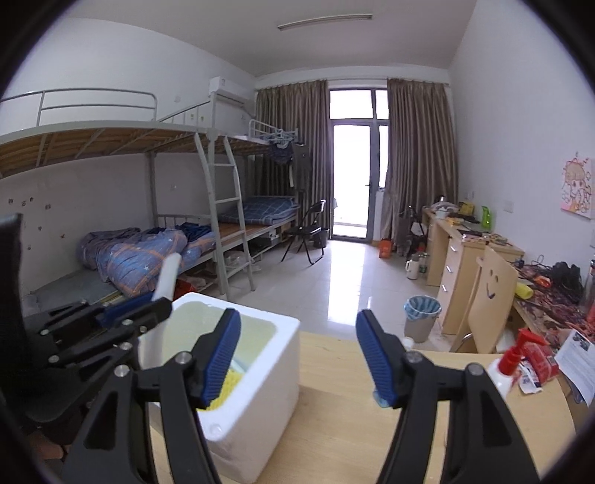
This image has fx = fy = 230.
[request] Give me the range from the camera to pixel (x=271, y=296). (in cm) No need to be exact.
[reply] About 205 cm.
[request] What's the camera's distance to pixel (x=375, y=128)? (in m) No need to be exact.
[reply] I'd say 3.02 m.
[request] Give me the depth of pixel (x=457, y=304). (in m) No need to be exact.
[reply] Maybe 1.30 m.
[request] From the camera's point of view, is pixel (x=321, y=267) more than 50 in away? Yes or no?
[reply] yes
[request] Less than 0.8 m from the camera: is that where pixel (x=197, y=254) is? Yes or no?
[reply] no
